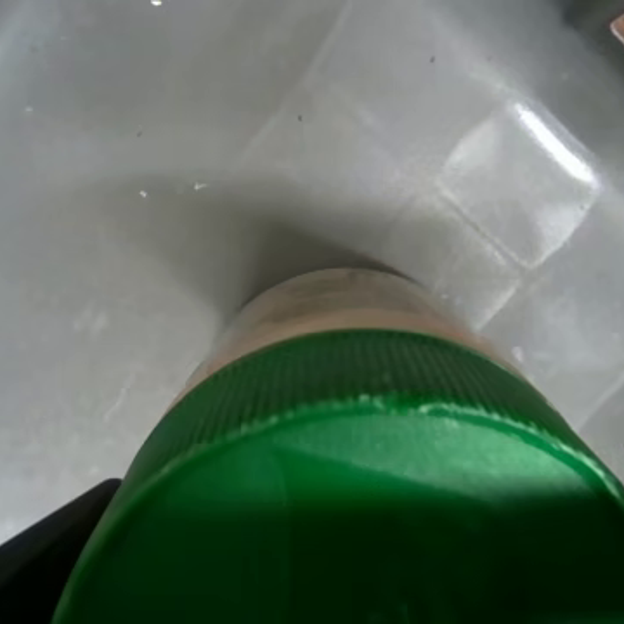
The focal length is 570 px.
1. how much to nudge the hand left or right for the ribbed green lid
2 millimeters to the right
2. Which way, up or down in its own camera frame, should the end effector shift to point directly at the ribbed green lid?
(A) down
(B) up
B
